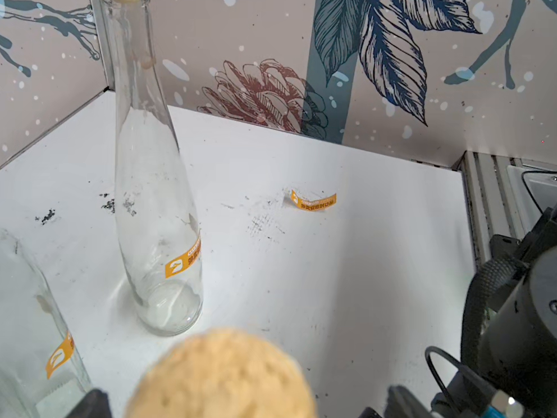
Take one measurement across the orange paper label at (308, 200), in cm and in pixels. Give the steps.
Physical size ≈ 6.4 cm
Opposite edges: (290, 199), (334, 203)
Apparent size = sqrt((334 - 290)^2 + (203 - 199)^2) = 44 px
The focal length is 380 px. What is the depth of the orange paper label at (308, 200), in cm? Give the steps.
Depth = focal length * physical size / apparent size = 380 * 6.4 / 44 = 55.3 cm
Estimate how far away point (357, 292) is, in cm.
45.7
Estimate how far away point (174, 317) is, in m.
0.389
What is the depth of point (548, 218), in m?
0.205
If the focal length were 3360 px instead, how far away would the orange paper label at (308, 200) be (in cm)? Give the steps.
Depth = focal length * physical size / apparent size = 3360 * 6.4 / 44 = 488.7 cm
